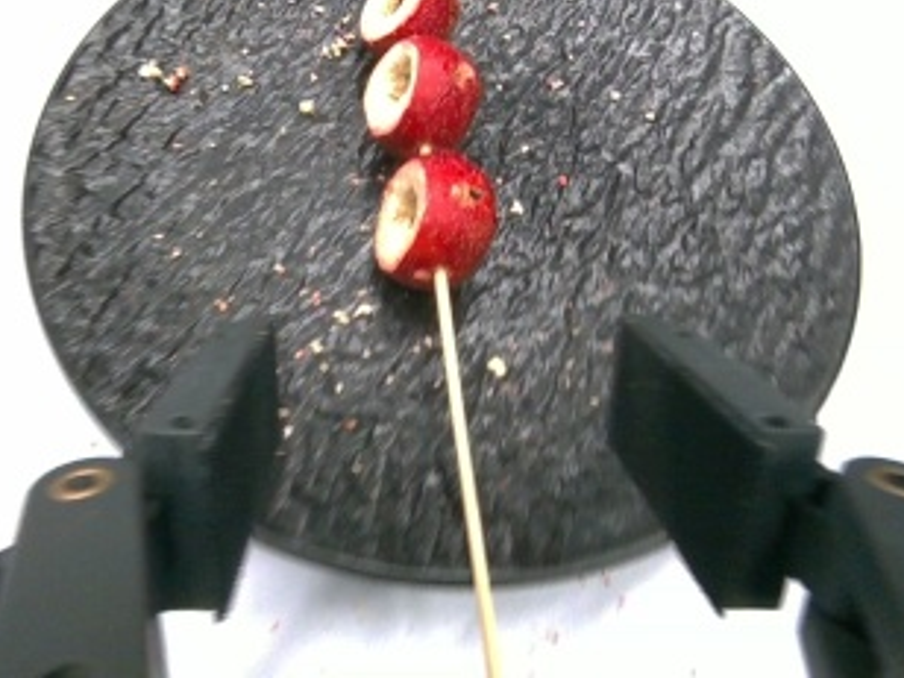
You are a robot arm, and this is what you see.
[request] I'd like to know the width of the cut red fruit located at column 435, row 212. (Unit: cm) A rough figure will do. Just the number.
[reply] 3
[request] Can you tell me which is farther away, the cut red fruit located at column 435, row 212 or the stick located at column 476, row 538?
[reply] cut red fruit
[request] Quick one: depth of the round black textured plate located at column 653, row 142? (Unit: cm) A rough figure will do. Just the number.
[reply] 18
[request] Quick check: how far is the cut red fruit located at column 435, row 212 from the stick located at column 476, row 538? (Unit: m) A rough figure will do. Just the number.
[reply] 0.07
